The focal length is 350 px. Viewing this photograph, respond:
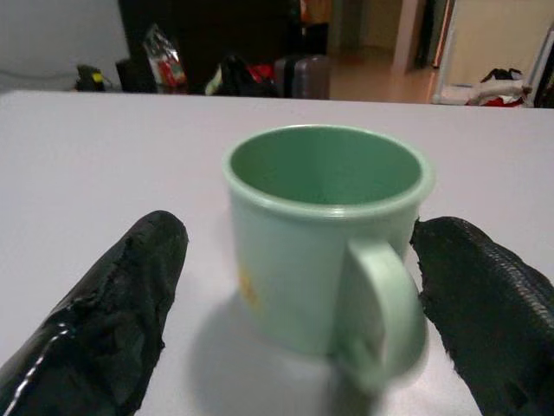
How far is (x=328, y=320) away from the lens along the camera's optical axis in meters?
0.142

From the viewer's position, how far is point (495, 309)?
6.8 centimetres

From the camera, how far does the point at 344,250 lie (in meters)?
0.120

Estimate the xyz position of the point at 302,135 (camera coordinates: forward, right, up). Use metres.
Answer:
(0.185, 0.013, 0.036)

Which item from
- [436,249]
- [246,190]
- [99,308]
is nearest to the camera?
[99,308]

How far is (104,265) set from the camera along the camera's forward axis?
0.069 meters

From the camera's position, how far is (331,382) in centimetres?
14.7

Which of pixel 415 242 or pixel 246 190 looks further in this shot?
pixel 246 190

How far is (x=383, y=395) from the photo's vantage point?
0.466 feet

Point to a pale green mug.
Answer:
(320, 225)

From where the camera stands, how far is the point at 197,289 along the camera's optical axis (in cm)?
19.0

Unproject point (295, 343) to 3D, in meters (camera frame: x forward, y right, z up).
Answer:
(0.156, 0.008, -0.062)

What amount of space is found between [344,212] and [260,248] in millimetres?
37

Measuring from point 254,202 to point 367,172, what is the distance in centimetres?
8.0

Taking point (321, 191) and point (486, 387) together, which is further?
point (321, 191)

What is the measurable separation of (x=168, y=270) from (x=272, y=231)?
0.049 m

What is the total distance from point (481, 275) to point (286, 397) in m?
0.100

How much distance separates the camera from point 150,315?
7.3cm
